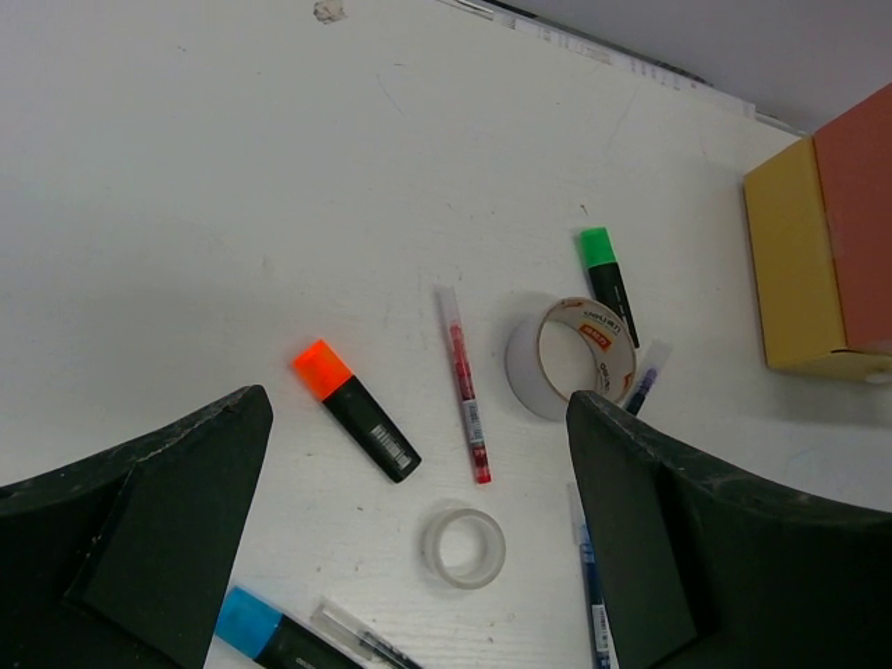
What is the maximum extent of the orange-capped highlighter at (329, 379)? That's around 10.4 cm.
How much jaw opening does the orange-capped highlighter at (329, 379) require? My estimate is 2.5 cm.
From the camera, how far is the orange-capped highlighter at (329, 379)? Its depth is about 35.0 cm.
